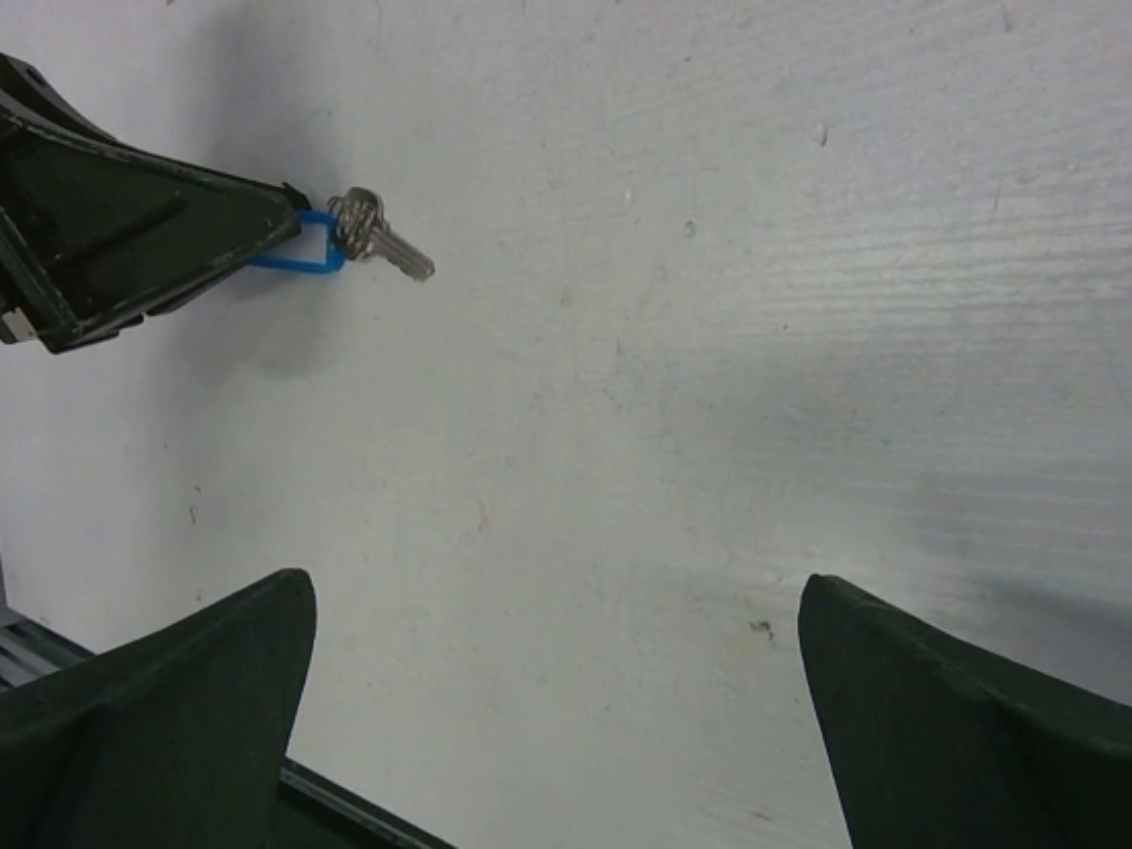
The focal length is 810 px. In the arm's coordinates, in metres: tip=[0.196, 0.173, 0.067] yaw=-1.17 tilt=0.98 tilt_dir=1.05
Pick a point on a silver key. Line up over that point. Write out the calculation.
Silver key: at (364, 234)
Where the gripper would land: (741, 538)
Error right in the image ≈ -0.148 m
Error up in the image ≈ 0.087 m
Image right, in the arm's axes = (cos(yaw), sin(yaw)) = (cos(-1.17), sin(-1.17)) = (0.390, -0.921)
Image up, in the arm's axes = (-sin(yaw), cos(yaw)) = (0.921, 0.390)
Move = error right * image right + error up * image up = -0.148 * (0.390, -0.921) + 0.087 * (0.921, 0.390) = (0.022, 0.170) m
Goal = tip + move = (0.196, 0.173) + (0.022, 0.170) = (0.218, 0.343) m
Length of the move = sqrt(0.022^2 + 0.170^2) = 0.171 m
Lined up to begin with (within 0.02 m)? 0.171 >= 0.02, so no
